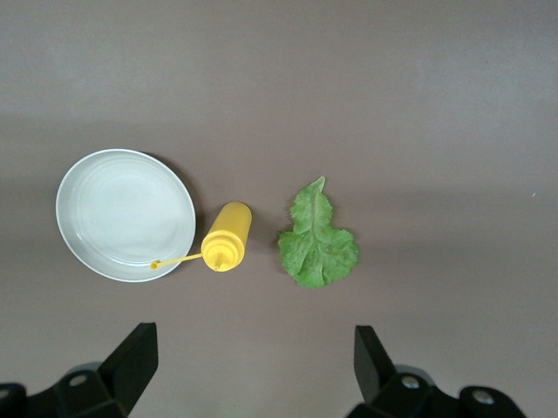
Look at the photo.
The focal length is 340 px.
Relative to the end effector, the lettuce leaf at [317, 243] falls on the right.
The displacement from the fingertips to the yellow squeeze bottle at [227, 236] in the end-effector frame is 47 mm to the left, 7 mm up and 211 mm forward.
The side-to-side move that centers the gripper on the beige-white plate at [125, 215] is 218 mm to the left.
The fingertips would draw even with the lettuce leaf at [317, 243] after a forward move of 336 mm.
